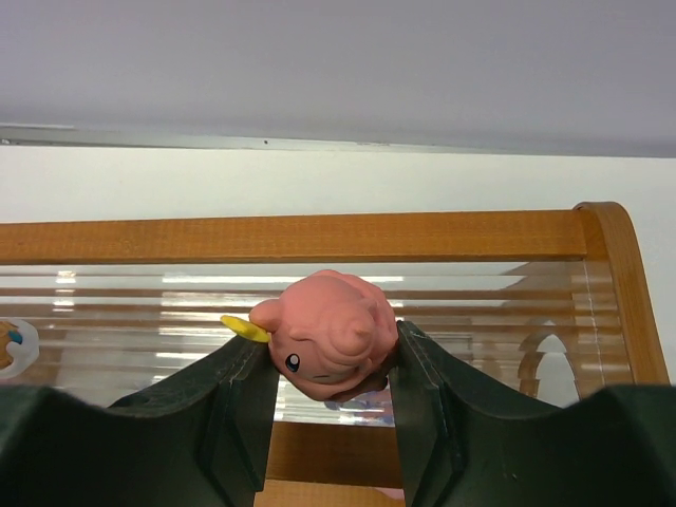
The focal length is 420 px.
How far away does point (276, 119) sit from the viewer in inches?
20.39

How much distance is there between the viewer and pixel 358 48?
39.8 centimetres

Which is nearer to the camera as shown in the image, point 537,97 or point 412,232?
point 412,232

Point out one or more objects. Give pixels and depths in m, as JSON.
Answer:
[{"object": "pink round-headed toy", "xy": [330, 333], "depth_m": 0.096}]

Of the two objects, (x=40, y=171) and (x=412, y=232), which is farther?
(x=40, y=171)

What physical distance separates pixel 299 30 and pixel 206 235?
11.32 inches

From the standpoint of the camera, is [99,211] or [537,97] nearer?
[537,97]

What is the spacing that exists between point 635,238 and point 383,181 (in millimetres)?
365

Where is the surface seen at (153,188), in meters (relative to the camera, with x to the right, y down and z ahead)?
(-0.238, -0.083, 0.540)

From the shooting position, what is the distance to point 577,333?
0.527 ft

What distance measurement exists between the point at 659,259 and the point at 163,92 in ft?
1.937

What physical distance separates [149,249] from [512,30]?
35.1cm

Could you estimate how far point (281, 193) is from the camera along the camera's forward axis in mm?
511

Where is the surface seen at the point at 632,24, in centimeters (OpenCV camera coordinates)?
(24.4, -18.7, 33.8)

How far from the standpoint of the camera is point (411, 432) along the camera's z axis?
0.101 meters

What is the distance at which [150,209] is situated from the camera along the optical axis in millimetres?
530

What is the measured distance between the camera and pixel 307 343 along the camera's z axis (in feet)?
0.322

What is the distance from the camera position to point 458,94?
0.439m
